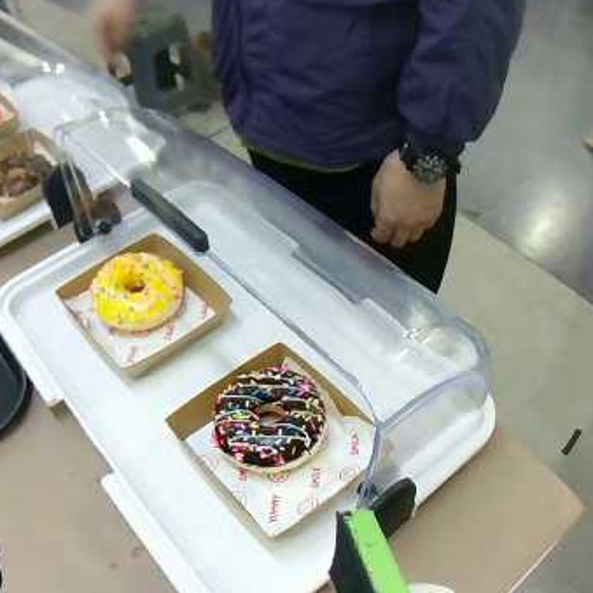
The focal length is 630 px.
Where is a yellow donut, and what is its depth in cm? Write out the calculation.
Pixel: (137, 289)
Opposite edges: (91, 292), (182, 292)
Size in pixels = 182 - 91 = 91 px
True size ~ 9.2 cm
Depth = focal length * true size / size in pixels = 630 * 9.2 / 91 = 63.7 cm
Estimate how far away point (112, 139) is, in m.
0.606
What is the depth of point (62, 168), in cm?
68.6
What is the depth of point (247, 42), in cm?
70.8
